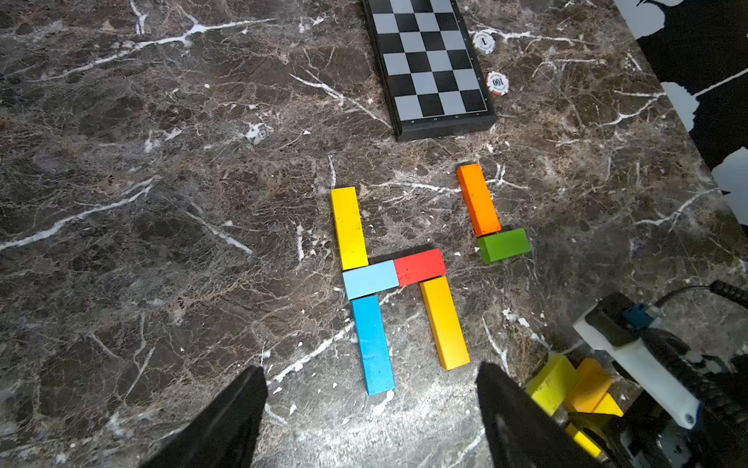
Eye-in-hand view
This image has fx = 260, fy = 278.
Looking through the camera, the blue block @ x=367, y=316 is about 283 millimetres away.
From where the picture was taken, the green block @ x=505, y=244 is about 331 millimetres away.
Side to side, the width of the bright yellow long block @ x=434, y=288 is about 33 millimetres.
